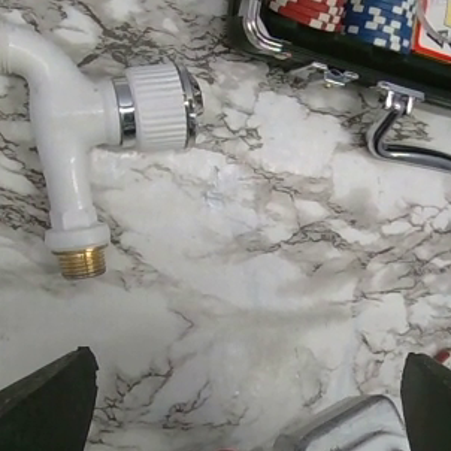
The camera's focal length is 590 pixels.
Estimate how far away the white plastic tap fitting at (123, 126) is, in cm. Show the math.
Physical size ≈ 7.2 cm
Endpoints: (38, 151), (200, 105)
Size in the image = √((200 − 38)² + (151 − 105)²) = 168 px
Distance from the camera = focal length × physical size / size in the image = 590 × 7.2 / 168 = 25.3 cm
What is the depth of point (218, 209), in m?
0.31
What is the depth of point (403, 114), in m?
0.32
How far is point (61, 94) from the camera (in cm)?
24.2
